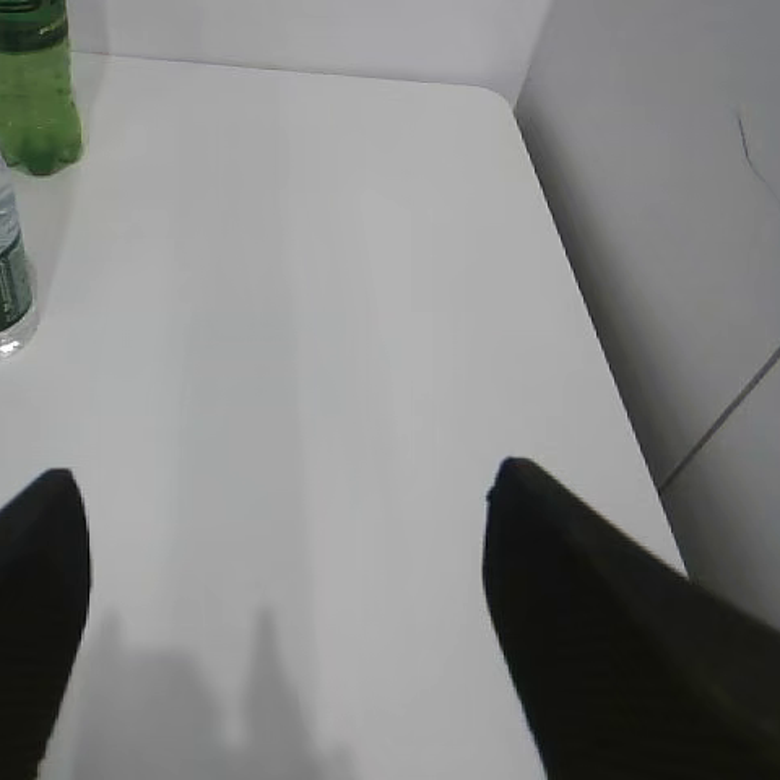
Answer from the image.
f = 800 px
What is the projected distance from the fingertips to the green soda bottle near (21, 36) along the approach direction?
15.8 in
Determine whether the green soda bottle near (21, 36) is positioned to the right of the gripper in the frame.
no
